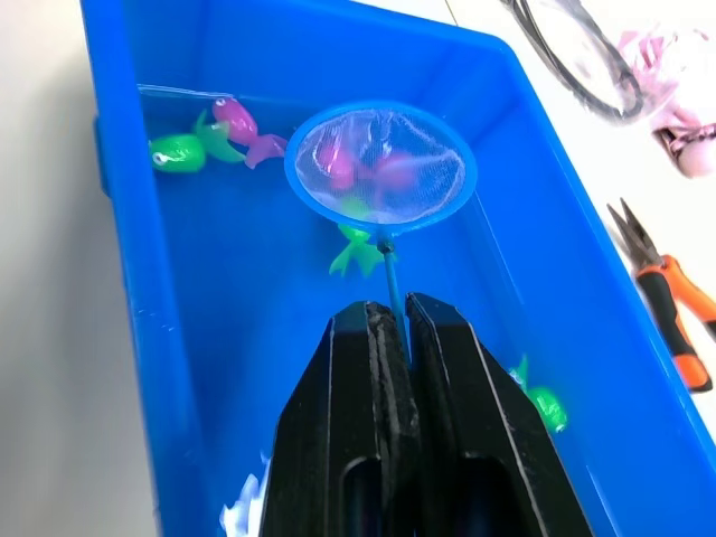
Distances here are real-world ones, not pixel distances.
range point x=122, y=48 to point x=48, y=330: 97 millimeters
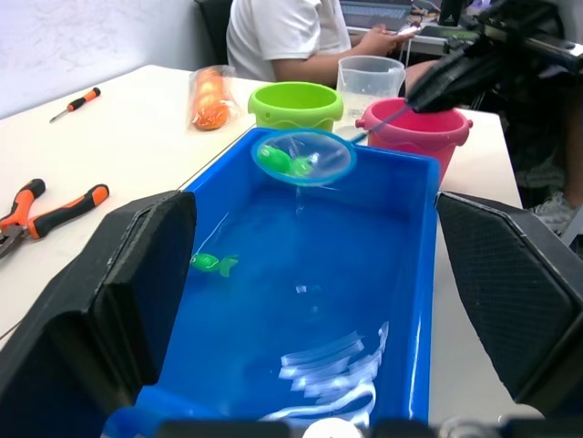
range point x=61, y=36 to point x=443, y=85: 699 millimeters
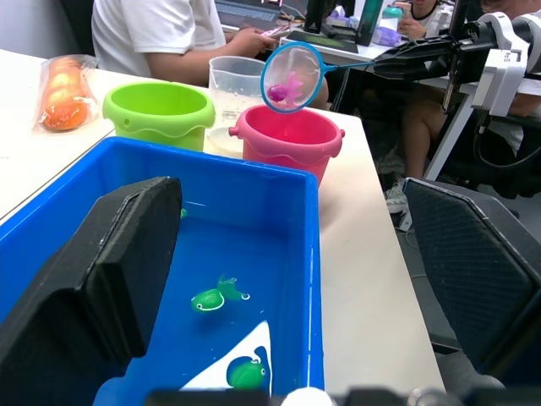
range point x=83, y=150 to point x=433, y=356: 438 millimeters
